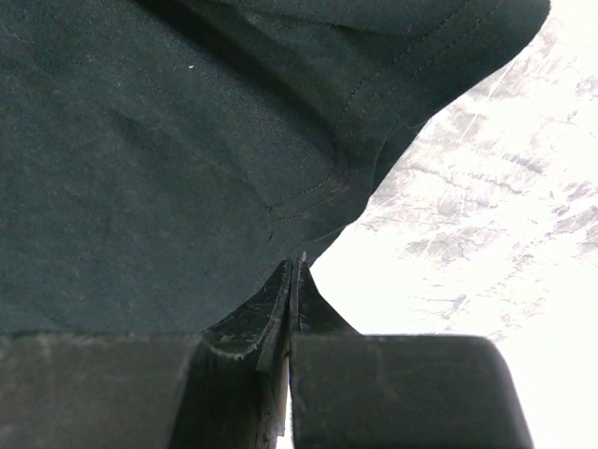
Please tell me whether pixel (238, 35) or the black t-shirt near (141, 140) is farther from the camera. Reply in plain English.
Answer: My answer is the black t-shirt near (141, 140).
Compared with pixel (295, 325), is pixel (461, 62) closer to the camera? Answer yes or no.
Answer: No.
Estimate how far pixel (305, 43) lies from the black t-shirt near (141, 140) in the physical scene. Answer in m. Round it. Reply in plain English.
Answer: Close to 0.08 m.
Is it more than 0.073 m from the camera to pixel (127, 66)? Answer yes or no.
Answer: Yes.
distance camera pixel (305, 43)
Answer in m. Round it. Reply in plain English.
Answer: Roughly 0.12 m from the viewpoint.
How far back from the lens is pixel (281, 113)? Answer in m. Round it. Reply in plain English.
Answer: It's roughly 0.14 m from the lens.
From the camera, how far is pixel (328, 101)? Answer in m. Round it. Reply in plain English.
Answer: 0.14 m from the camera.
